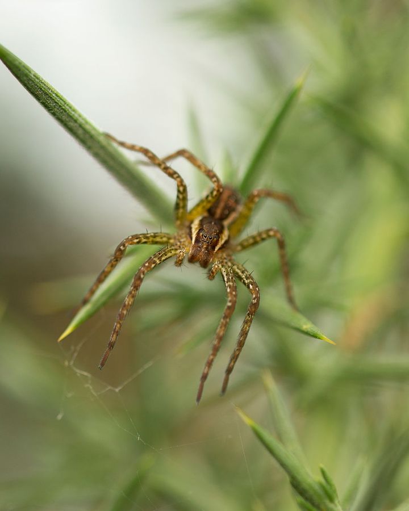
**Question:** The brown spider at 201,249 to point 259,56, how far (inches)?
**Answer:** 0.9

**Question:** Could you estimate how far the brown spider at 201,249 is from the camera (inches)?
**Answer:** 2.2

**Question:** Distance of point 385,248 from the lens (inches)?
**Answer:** 2.5

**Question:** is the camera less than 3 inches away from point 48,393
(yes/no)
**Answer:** Yes

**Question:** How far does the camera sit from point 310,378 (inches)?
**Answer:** 2.2

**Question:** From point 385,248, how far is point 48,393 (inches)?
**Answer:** 1.1

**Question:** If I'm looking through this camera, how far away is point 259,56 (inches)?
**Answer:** 2.8

